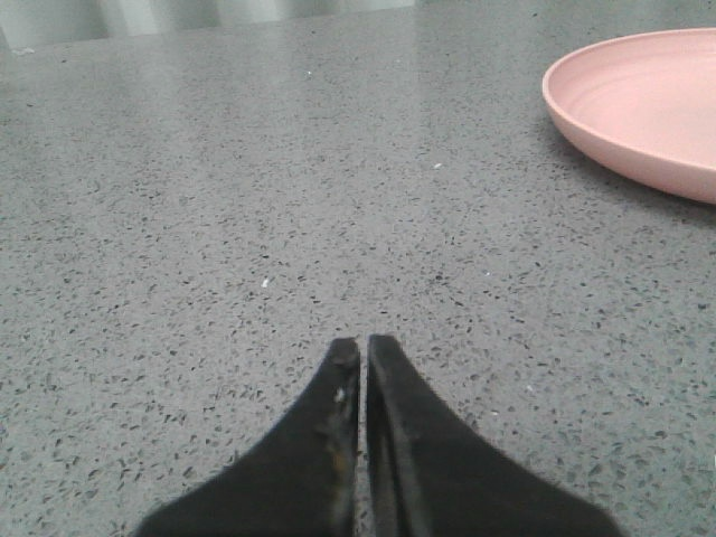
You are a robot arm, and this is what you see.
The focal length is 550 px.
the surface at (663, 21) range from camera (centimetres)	46.9
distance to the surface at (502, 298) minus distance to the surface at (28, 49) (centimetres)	-42.5
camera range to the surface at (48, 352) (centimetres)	20.1
